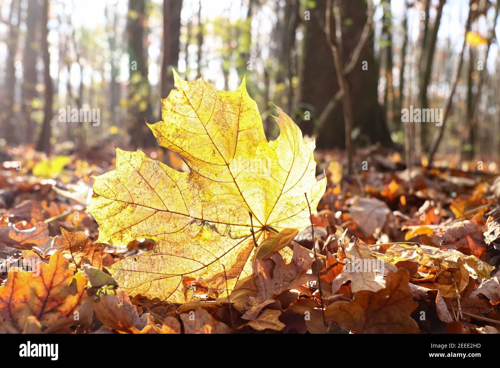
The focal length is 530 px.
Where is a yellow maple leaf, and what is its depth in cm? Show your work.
Location: (204, 193)
Edge pixels: (110, 271), (290, 121)
Span in the image = sqrt((290 - 110)^2 + (271 - 121)^2) = 234 px
True span ≈ 15.5 cm
Distance from the camera = focal length * true span / span in the image = 530 * 15.5 / 234 = 35.1 cm
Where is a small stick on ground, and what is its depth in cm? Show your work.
Location: (317, 261)
Edge pixels: (306, 193), (325, 325)
Span in the image = sqrt((325 - 306)^2 + (325 - 193)^2) = 133 px
True span ≈ 8.1 cm
Distance from the camera = focal length * true span / span in the image = 530 * 8.1 / 133 = 32.3 cm
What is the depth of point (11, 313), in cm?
31.1
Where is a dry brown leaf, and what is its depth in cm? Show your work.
Location: (379, 308)
Edge pixels: (328, 317), (412, 300)
Span in the image = sqrt((412 - 328)^2 + (317 - 300)^2) = 86 px
True span ≈ 5.0 cm
Distance from the camera = focal length * true span / span in the image = 530 * 5.0 / 86 = 30.8 cm
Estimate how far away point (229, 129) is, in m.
0.346
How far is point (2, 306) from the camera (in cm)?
31.1
